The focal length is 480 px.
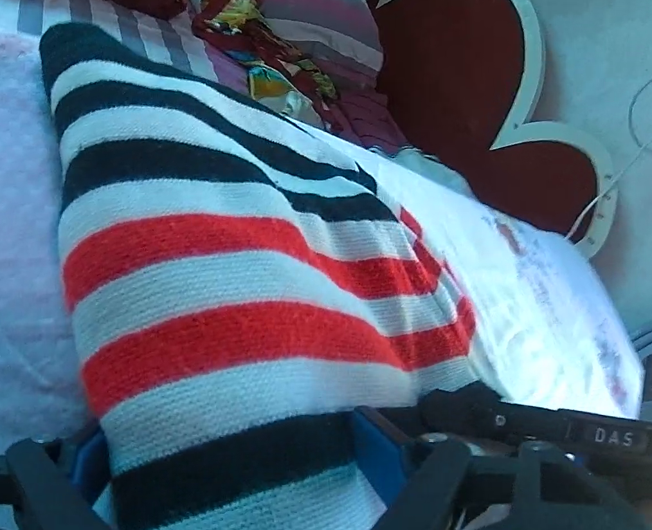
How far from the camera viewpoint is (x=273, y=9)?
104.0cm

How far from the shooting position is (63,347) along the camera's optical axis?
13.1 cm

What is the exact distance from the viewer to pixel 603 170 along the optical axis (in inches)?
41.73

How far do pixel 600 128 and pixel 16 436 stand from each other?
1.39 m

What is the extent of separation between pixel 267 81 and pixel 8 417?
986 mm

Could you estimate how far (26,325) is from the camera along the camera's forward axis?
0.409 feet

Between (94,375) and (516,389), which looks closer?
(94,375)

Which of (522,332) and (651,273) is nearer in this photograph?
(522,332)

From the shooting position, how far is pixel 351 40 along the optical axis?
3.842 feet

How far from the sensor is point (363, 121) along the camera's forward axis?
1247 mm

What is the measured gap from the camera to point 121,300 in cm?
12.0

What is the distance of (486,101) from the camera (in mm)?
1267

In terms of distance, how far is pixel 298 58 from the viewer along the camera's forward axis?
1.11m

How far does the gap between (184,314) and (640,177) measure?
1297 mm

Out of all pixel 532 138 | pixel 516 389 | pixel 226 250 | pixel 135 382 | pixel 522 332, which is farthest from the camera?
pixel 532 138

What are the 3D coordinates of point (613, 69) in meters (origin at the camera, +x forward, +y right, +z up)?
(1.082, 0.821, 0.549)

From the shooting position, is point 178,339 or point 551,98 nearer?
point 178,339

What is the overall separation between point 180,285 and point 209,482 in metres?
0.05

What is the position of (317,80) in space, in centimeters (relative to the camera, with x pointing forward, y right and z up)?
(115.5, -0.9, 46.7)

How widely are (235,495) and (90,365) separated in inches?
2.04

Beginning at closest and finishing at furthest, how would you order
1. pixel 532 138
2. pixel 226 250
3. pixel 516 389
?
1. pixel 226 250
2. pixel 516 389
3. pixel 532 138

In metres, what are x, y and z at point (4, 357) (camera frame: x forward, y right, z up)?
(0.114, -0.092, -0.026)

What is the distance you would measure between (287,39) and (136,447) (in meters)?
1.15
